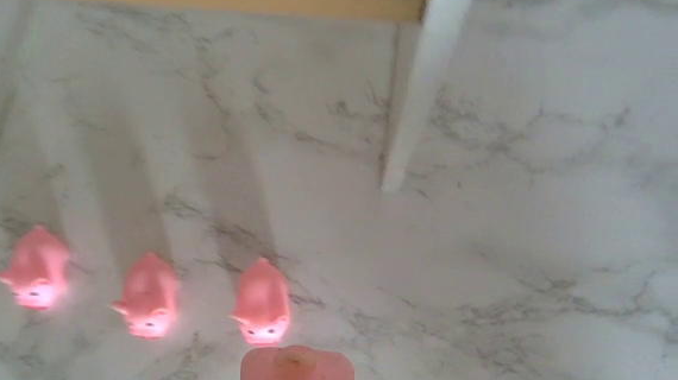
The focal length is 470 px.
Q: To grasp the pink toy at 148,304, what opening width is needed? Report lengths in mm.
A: Approx. 35 mm
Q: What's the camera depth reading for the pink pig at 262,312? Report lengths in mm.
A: Approx. 259 mm
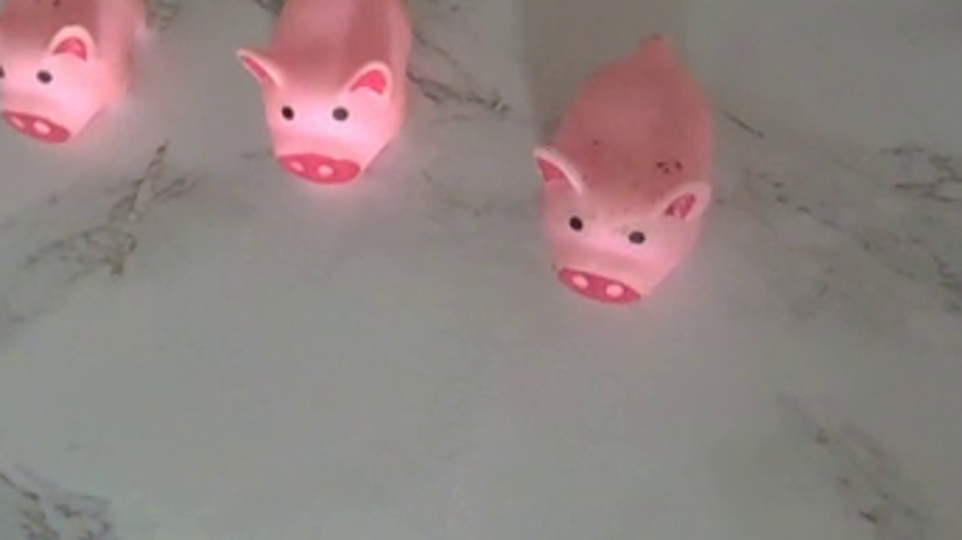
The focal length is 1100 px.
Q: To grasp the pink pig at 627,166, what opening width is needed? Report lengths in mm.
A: Approx. 31 mm
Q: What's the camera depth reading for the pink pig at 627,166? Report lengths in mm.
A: Approx. 202 mm
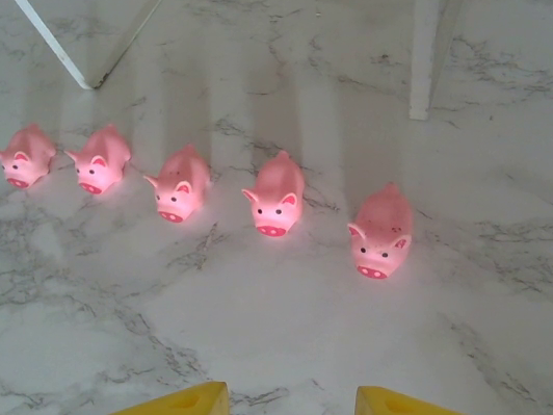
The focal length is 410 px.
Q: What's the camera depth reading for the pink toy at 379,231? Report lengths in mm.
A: Approx. 209 mm
